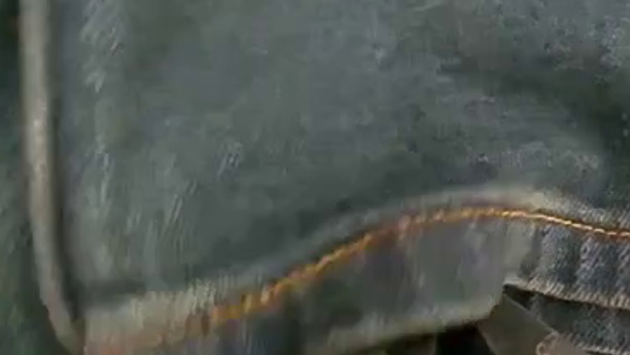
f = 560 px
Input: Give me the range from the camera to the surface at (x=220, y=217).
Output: 107 mm or so.
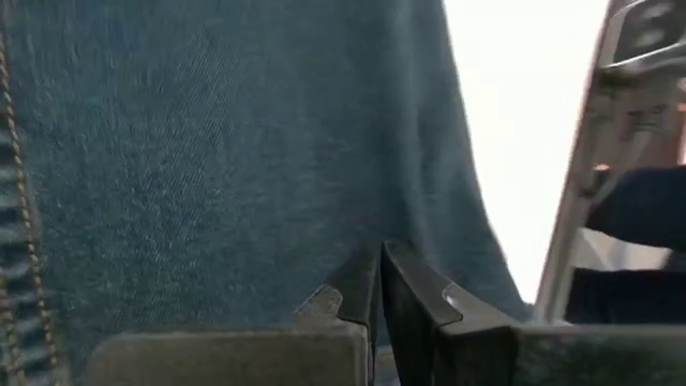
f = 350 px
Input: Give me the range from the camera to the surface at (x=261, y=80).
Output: 148 mm or so.
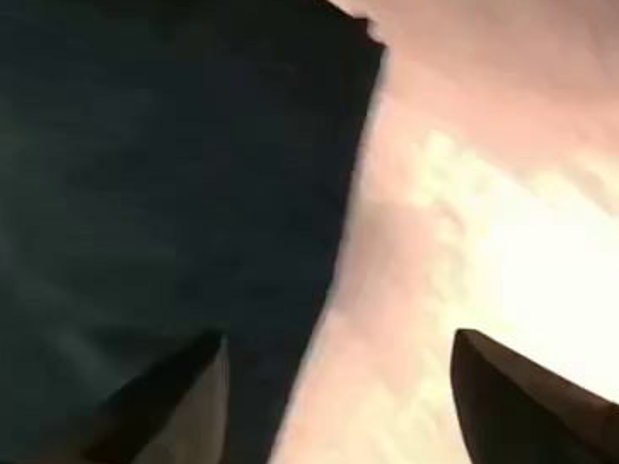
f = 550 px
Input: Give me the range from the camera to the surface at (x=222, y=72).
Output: 188 mm or so.
